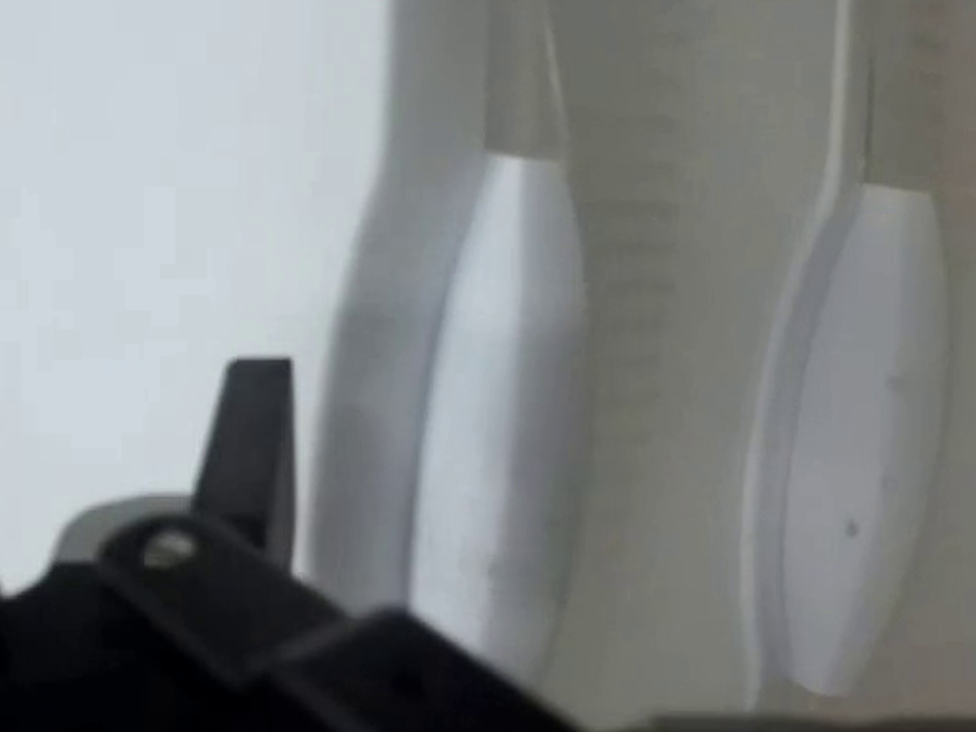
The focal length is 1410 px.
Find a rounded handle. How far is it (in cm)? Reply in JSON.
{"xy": [503, 409], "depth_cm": 18.0}
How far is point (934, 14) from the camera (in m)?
0.24
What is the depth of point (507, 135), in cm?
18.4
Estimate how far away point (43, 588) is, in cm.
11.7
